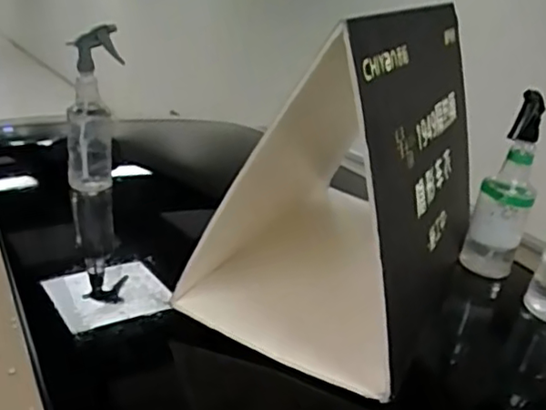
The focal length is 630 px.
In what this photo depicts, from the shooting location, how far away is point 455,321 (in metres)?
1.159

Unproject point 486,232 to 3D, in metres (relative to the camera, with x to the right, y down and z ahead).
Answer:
(0.366, 0.047, 1.104)

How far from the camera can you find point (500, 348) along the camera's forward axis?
3.500ft

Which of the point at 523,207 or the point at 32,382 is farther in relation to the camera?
the point at 523,207

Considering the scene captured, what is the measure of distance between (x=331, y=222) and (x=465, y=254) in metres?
0.271

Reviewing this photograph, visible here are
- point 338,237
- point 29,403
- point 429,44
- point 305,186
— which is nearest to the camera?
point 29,403

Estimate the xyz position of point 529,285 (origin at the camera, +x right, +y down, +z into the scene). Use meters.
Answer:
(0.411, 0.129, 1.038)

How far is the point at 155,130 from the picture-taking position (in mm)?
1825

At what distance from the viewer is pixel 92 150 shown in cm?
122.7

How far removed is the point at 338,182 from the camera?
1326mm

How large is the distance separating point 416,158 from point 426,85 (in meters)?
0.144

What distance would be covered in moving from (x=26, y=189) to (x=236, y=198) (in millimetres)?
1445

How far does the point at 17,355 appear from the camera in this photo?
72.8cm

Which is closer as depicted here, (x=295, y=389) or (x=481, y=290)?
(x=295, y=389)

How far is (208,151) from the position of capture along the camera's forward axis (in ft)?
6.537

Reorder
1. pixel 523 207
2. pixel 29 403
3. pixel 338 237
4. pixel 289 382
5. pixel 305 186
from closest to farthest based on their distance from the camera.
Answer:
pixel 29 403 → pixel 289 382 → pixel 523 207 → pixel 305 186 → pixel 338 237

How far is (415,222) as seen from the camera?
85.5cm

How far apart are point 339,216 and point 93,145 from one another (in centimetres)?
51.4

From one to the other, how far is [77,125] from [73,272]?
28.29 inches

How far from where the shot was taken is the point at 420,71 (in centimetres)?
90.4

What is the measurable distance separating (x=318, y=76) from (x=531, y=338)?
2.030 ft

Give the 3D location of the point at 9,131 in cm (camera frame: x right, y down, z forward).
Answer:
(-76.3, -21.2, 180.0)

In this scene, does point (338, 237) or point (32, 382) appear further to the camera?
point (338, 237)
